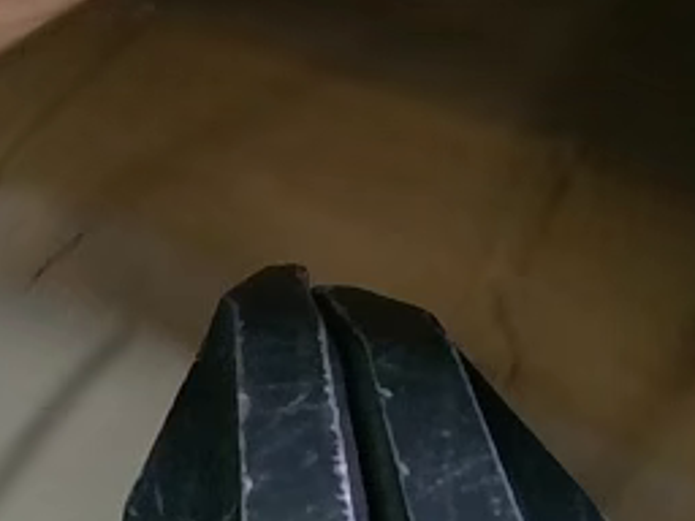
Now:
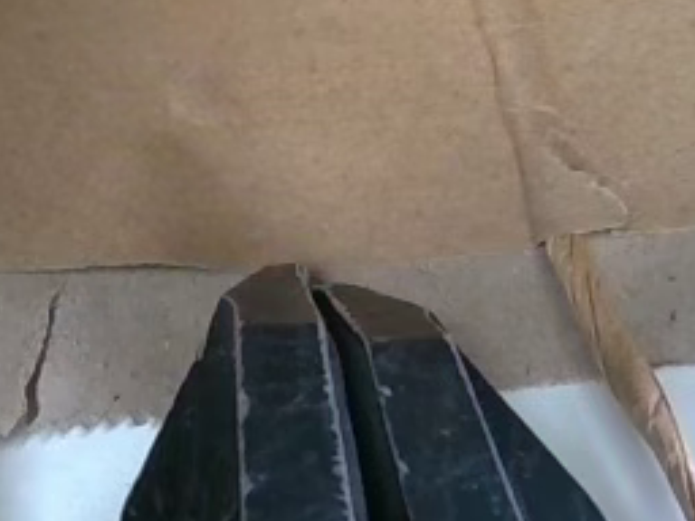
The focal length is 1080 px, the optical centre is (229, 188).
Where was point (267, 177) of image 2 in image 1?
hidden
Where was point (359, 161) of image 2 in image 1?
hidden
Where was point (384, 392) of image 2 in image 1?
on the gripper
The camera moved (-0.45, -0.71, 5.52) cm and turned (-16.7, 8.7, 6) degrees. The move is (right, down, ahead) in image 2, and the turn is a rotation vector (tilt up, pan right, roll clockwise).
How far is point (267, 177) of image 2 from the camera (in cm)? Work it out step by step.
Match in image 1: hidden, so can't triangulate
Depth by eye: about 10.8 cm
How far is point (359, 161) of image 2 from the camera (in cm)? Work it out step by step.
Match in image 1: hidden, so can't triangulate
Depth by eye: about 11.0 cm
